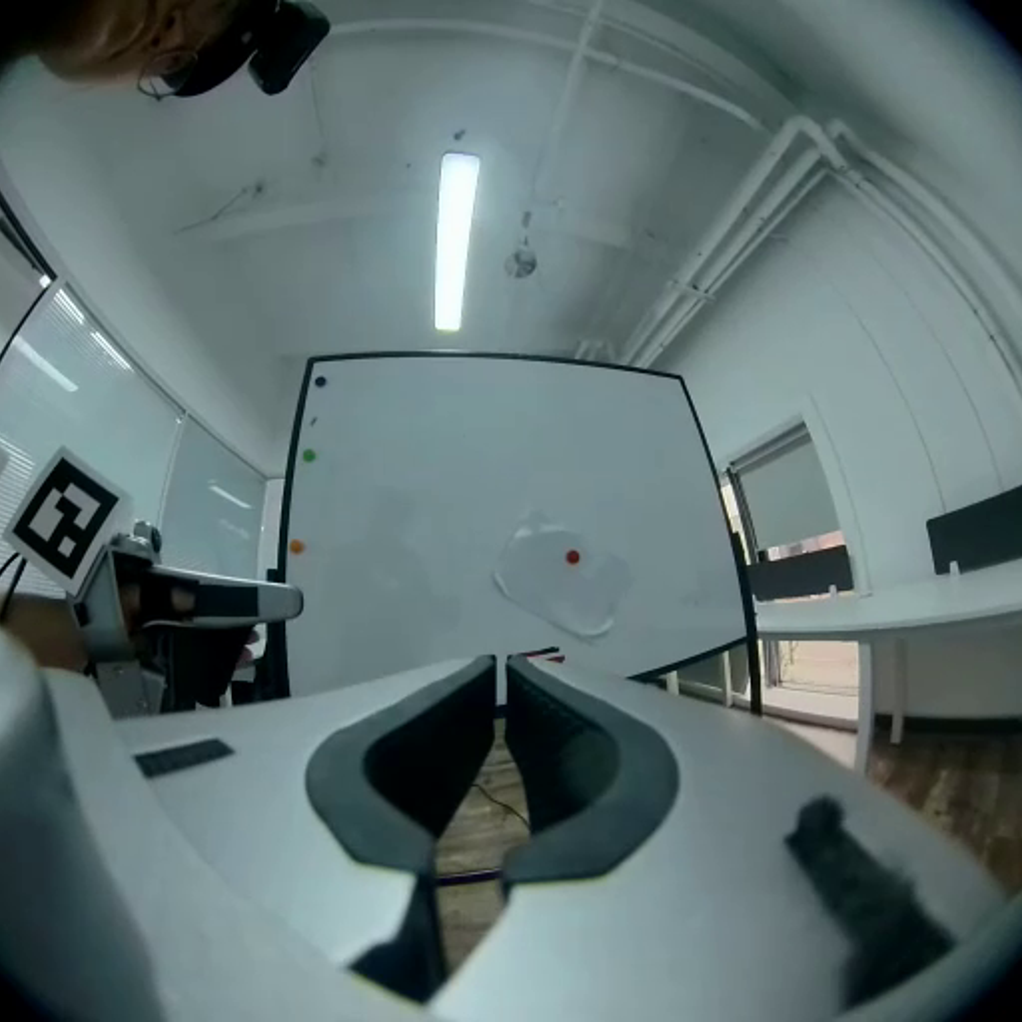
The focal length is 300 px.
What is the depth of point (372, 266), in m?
2.020
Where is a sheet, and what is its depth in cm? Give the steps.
Pixel: (559, 577)
Edges: (541, 617), (584, 538)
Apparent size = √((584 − 541)² + (617 − 538)²) = 90 px
Actual size ≈ 20.4 cm
Distance from the camera = focal length × actual size / apparent size = 300 × 20.4 / 90 = 68.0 cm
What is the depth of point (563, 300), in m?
2.461
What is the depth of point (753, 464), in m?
1.759
